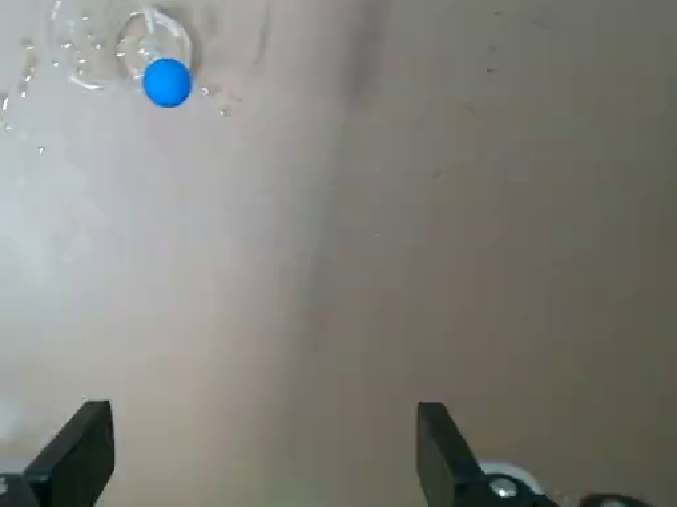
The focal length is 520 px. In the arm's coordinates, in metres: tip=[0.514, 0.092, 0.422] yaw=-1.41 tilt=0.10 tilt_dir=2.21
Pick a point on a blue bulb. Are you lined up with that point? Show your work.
Blue bulb: at (166, 81)
Where the gripper would land: (325, 214)
Gap right in the image ≈ -0.100 m
Gap up in the image ≈ 0.122 m
Image right, in the arm's axes = (cos(yaw), sin(yaw)) = (cos(-1.41), sin(-1.41)) = (0.160, -0.987)
Image up, in the arm's axes = (-sin(yaw), cos(yaw)) = (0.987, 0.160)
Move = gap right × image right + gap up × image up = -0.100 × (0.160, -0.987) + 0.122 × (0.987, 0.160) = (0.104, 0.118) m
Target = tip + move = (0.514, 0.092) + (0.104, 0.118) = (0.618, 0.210) m
Length of the move = √(0.104² + 0.118²) = 0.157 m
Lined up (within 0.02 m)? 0.157 ≥ 0.02, so no
